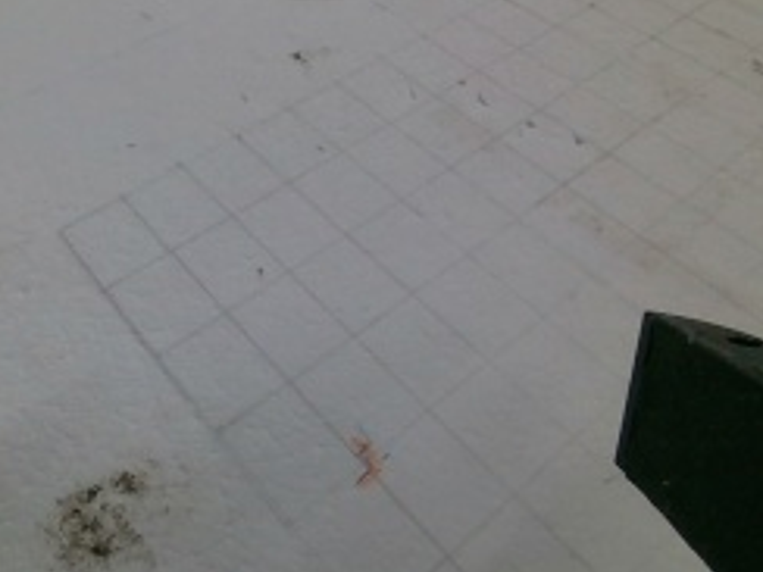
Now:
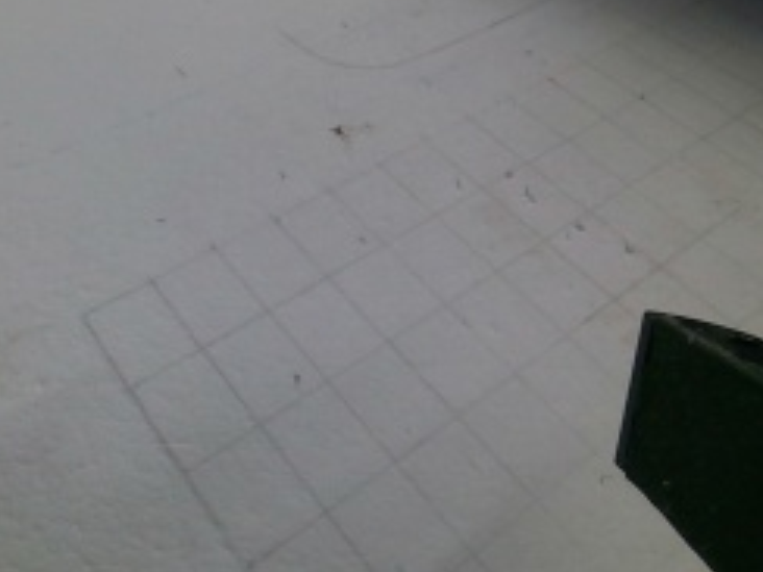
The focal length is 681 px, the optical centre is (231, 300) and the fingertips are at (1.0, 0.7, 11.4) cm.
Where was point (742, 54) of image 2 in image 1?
out of view
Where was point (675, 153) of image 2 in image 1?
[625, 53]
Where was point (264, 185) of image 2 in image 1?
[227, 109]
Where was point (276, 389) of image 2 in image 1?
[241, 281]
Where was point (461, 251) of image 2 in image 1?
[415, 153]
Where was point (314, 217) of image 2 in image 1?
[274, 132]
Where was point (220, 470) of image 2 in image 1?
[189, 353]
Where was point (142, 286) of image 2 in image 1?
[113, 202]
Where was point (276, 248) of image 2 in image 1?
[239, 161]
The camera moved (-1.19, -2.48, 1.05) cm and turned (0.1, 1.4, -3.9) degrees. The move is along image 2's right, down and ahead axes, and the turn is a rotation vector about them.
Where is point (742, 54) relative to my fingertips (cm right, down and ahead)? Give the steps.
Same point in image 1: out of view, so can't triangulate
Depth by eye ~ 24.2 cm
Right of the camera ~ 18.4 cm
Down from the camera ~ -8.8 cm
From the fingertips = (right, down, depth) - fingertips = (18.4, -8.8, 24.2) - (1.0, 0.7, 11.4) = (17.4, -9.5, 12.8) cm
Between the fingers? no
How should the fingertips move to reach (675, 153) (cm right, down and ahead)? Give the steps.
Same point in image 1: (625, 53)
Lens distortion: small
Corrected for the turn = (625, 53) rotated by (-0.1, -1.4, 3.9) degrees = (618, 84)
Shift in y = 84 - 153 = -69 px
Pixels from centre = 84 - 300 = -216 px
Depth = (focal length * move down - pixels from centre * move ahead) / shift = (681 * (-2.48) - (-216) * 1.05) / (-69) = (-1688.88 - (-226.8)) / (-69) = -1462.08 / (-69) = 21.2 cm
Right of the camera ~ 14.0 cm
Down from the camera ~ -4.6 cm
From the fingertips = (right, down, depth) - fingertips = (14.0, -4.6, 21.2) - (1.0, 0.7, 11.4) = (13.0, -5.3, 9.8) cm
Between the fingers? no
